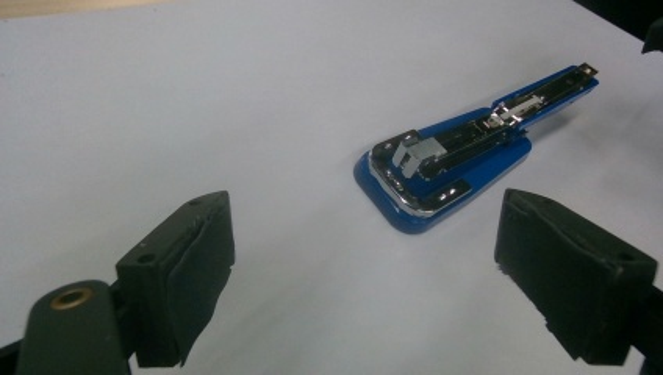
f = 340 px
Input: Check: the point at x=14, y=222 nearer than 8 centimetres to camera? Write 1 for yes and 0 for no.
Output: 0
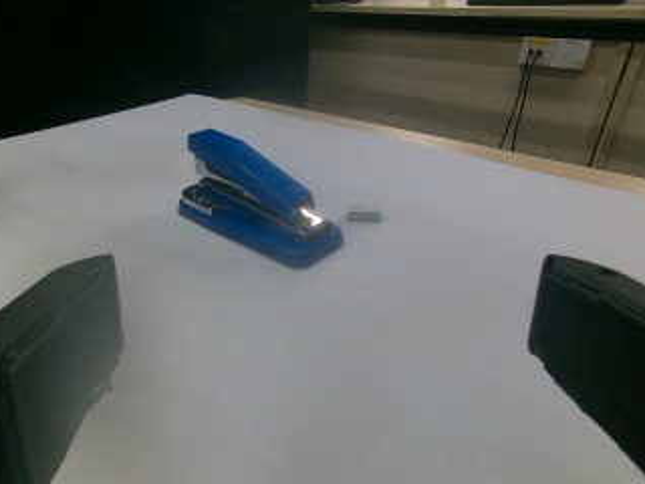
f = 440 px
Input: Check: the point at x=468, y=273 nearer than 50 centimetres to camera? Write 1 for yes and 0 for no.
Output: 1
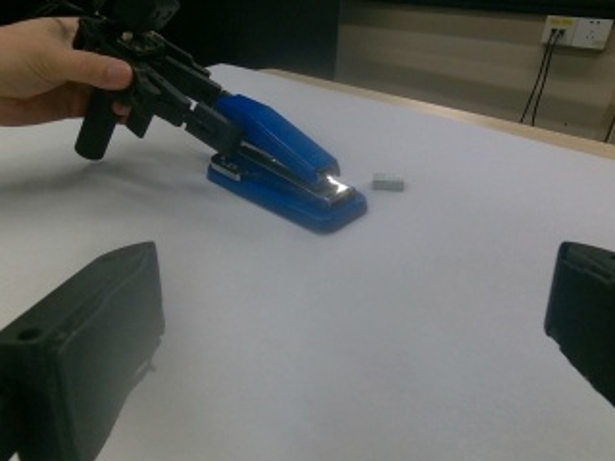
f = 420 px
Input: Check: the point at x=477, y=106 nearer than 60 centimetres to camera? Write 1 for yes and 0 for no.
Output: 0
